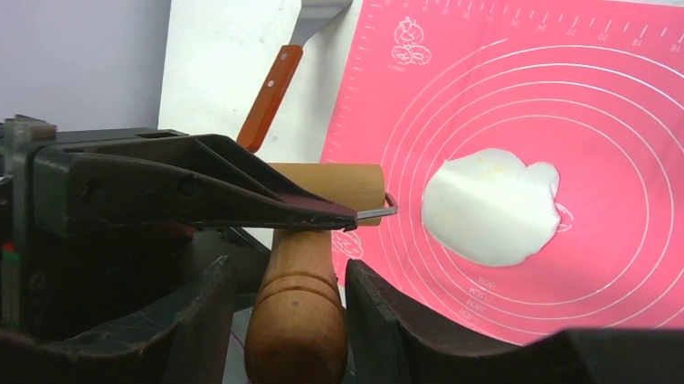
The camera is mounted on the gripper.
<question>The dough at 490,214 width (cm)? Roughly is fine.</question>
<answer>Best guess: 11 cm.</answer>
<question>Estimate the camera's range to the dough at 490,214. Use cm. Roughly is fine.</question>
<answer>It's 31 cm away.</answer>
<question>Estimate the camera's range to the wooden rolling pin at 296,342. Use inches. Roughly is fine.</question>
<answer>Approximately 4 in.</answer>
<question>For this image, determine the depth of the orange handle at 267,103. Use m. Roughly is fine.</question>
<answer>It's about 0.37 m away.</answer>
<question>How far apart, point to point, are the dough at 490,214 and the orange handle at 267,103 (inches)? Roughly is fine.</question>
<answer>approx 9 in</answer>
